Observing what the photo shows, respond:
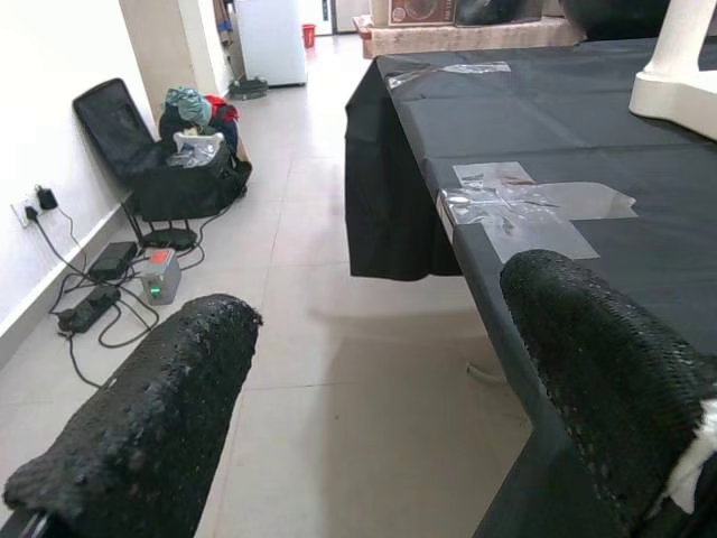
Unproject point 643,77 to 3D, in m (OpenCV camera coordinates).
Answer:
(0.305, -0.205, 0.493)

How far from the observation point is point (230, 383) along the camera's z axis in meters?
0.089

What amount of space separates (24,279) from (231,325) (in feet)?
5.306

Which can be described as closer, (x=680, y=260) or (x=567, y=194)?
(x=680, y=260)

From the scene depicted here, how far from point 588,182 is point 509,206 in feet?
0.270

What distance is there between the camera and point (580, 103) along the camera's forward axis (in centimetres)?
54.9

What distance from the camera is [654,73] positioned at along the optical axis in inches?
19.21

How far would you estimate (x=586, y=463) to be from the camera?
0.254ft

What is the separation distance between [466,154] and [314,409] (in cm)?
82.4

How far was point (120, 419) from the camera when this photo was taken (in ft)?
0.197

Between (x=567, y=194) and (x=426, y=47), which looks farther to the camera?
(x=426, y=47)

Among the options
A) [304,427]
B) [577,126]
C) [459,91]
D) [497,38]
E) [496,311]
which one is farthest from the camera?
[497,38]

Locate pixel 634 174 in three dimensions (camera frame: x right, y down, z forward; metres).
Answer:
(0.223, -0.077, 0.372)

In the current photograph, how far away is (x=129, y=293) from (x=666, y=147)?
1542mm

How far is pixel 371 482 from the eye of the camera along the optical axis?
933 mm

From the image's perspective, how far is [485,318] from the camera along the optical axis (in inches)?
9.76

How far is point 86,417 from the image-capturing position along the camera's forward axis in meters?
0.061

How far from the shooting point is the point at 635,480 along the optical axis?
0.065 meters

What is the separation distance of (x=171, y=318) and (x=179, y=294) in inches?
59.91

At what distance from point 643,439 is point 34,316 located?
169.1cm

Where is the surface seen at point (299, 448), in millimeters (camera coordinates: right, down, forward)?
(-135, 395, 1004)

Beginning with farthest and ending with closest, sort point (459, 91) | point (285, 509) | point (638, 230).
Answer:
point (285, 509), point (459, 91), point (638, 230)

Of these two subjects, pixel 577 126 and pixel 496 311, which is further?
pixel 577 126
